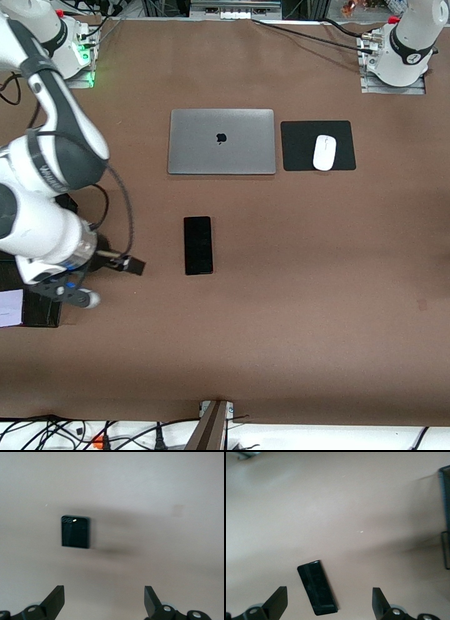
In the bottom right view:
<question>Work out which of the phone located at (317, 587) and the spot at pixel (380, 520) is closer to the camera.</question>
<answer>the spot at pixel (380, 520)</answer>
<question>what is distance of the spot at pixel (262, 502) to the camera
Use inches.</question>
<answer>15.7 inches</answer>
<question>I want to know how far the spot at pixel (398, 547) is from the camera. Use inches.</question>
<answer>13.6 inches</answer>
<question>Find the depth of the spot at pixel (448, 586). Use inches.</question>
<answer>13.3 inches</answer>
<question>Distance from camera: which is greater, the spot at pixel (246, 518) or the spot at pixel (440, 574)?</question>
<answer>the spot at pixel (246, 518)</answer>
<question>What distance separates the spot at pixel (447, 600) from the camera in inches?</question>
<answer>13.6 inches</answer>
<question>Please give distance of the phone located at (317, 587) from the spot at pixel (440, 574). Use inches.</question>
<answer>12.3 inches</answer>
